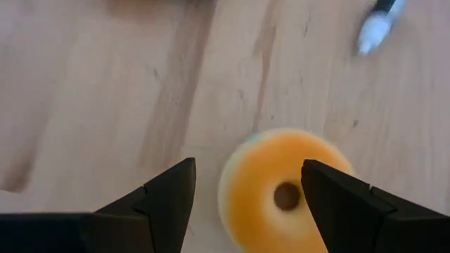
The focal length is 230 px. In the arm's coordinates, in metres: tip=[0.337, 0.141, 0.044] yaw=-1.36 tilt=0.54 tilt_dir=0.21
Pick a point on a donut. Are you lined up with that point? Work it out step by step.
Donut: pixel (266, 217)
Going straight down, the gripper lands at: (243, 167)
Error right in the picture ≈ 0.012 m
Error up in the picture ≈ -0.028 m
Picture right, in the arm's axes = (cos(yaw), sin(yaw)) = (cos(-1.36), sin(-1.36)) = (0.209, -0.978)
Picture up, in the arm's axes = (-sin(yaw), cos(yaw)) = (0.978, 0.209)
Move = error right · picture right + error up · picture up = 0.012 · (0.209, -0.978) + (-0.028) · (0.978, 0.209) = (-0.025, -0.018) m
Goal = tip + move = (0.337, 0.141) + (-0.025, -0.018) = (0.312, 0.123) m
Length of the move = √((-0.025)² + (-0.018)²) = 0.031 m
Lined up (within 0.02 m)? 0.031 ≥ 0.02, so no
